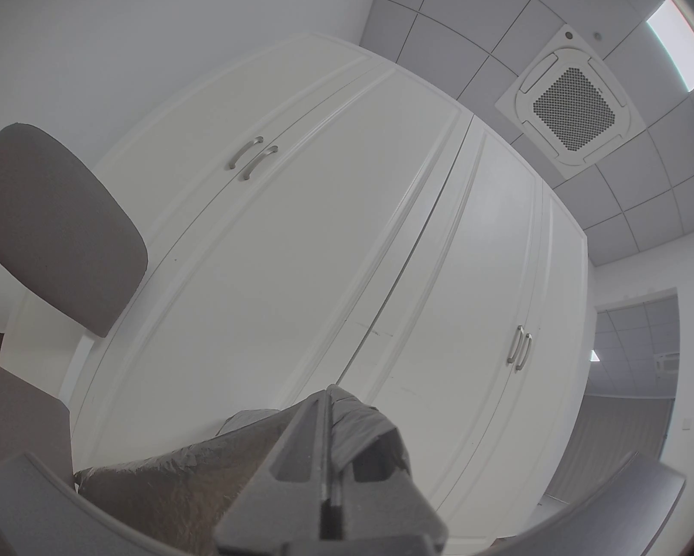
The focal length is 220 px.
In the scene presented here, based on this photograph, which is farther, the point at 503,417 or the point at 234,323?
the point at 503,417

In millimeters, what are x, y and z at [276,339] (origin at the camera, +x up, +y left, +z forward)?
(-105, 121, 363)

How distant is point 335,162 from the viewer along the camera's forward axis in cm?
47.2

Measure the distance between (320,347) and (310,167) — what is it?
14.66 inches

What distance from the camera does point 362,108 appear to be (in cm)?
54.2

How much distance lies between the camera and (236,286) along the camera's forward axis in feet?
1.197

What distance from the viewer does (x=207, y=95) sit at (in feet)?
1.448

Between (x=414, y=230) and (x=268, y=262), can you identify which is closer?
(x=268, y=262)

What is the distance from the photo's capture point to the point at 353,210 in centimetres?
45.4

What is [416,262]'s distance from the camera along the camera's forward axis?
1.520 ft

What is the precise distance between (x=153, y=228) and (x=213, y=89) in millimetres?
457

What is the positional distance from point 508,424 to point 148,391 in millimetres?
819

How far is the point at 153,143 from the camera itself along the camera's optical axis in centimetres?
37.7

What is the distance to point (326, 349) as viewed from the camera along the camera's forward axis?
14.96 inches

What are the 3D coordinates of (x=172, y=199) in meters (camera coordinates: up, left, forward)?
(0.166, 0.357, 0.365)

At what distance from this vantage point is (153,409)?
27.6 centimetres

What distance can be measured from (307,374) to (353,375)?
0.275 ft

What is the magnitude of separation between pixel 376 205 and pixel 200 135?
45.3 centimetres

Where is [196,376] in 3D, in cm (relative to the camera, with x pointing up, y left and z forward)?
(-17.0, 25.6, 31.3)

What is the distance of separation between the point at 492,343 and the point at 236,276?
22.74 inches
